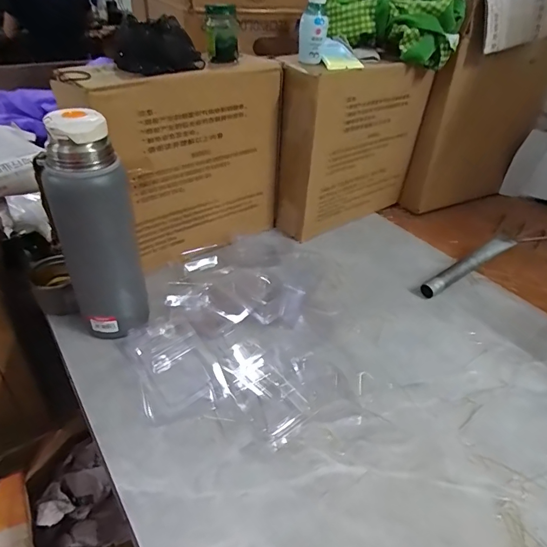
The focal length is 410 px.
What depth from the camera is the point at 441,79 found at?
720 millimetres

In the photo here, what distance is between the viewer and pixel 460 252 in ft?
2.487

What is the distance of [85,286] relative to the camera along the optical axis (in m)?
0.527

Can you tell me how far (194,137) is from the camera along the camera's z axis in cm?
56.6

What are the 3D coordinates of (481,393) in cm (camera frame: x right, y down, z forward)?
(24.5, 14.1, 48.7)

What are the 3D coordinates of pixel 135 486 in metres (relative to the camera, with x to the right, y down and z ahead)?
(-0.127, 0.197, 0.383)

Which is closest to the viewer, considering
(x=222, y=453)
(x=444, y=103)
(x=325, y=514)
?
(x=325, y=514)

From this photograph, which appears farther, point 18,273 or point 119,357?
point 18,273

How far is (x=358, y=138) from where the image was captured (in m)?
0.681

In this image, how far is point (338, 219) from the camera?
0.755 m

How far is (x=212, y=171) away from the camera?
24.29 inches

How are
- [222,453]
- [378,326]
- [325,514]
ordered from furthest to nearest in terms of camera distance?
1. [378,326]
2. [222,453]
3. [325,514]

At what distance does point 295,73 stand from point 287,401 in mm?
451

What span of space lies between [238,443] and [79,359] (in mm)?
221

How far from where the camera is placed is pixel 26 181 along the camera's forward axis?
0.512 meters

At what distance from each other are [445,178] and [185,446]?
71.7cm

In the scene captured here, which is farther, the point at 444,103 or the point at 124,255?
the point at 444,103

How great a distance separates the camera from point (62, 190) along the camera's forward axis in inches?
16.27

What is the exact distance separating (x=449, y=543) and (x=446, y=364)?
0.211 m

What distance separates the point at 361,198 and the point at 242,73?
1.047 feet

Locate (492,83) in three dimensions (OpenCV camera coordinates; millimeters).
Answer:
(397, -345, 753)

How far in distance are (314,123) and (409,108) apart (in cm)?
22.9

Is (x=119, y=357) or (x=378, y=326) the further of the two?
(x=378, y=326)
